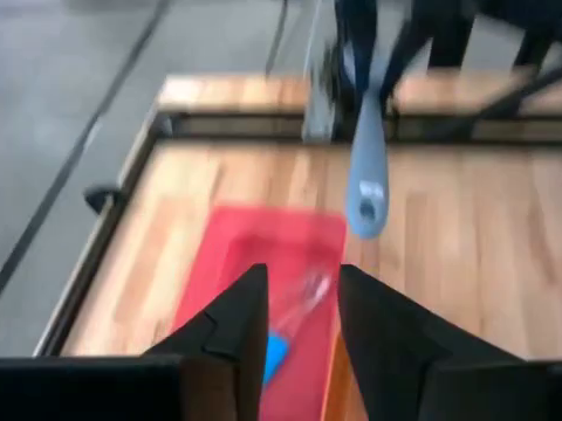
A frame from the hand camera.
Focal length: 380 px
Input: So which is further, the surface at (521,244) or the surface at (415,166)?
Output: surface at (415,166)
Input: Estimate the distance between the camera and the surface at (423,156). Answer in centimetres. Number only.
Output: 60.3
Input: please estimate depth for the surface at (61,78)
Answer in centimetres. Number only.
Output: 243.6
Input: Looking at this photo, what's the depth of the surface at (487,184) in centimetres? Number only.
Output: 55.9
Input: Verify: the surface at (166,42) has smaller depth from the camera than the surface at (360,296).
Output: no
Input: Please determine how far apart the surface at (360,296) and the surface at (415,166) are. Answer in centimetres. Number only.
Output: 55.0
